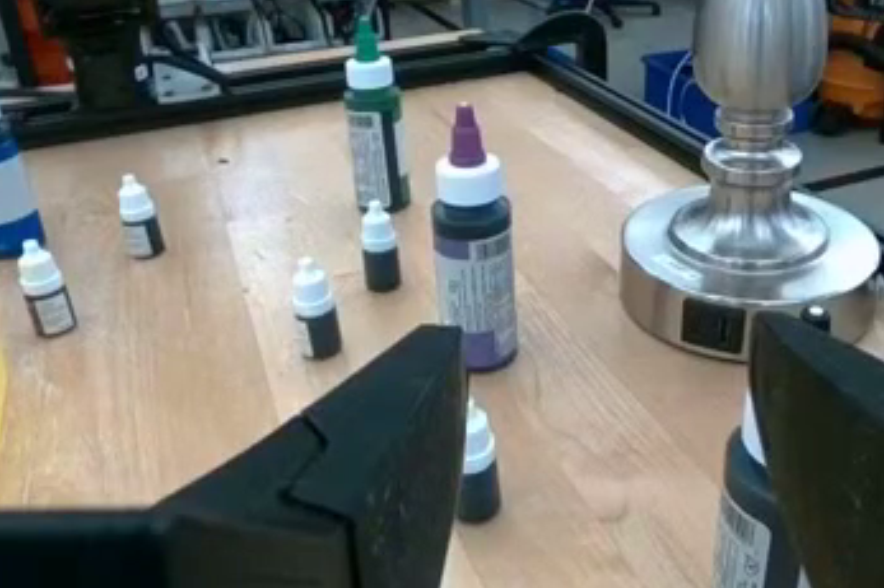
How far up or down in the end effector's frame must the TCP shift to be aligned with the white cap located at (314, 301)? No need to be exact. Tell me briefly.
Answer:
It's 117 mm down in the gripper's frame.
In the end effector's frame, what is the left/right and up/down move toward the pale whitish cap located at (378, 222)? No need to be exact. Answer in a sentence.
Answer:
The gripper should go 90 mm to the left and 101 mm down.
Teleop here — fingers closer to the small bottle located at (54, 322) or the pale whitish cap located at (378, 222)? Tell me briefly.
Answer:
The pale whitish cap sits closer.
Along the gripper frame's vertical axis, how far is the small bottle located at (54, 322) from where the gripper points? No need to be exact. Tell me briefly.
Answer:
The gripper should go 140 mm down.
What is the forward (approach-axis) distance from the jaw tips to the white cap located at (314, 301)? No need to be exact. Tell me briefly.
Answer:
236 mm more.
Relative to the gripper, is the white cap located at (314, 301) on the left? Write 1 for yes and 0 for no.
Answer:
1
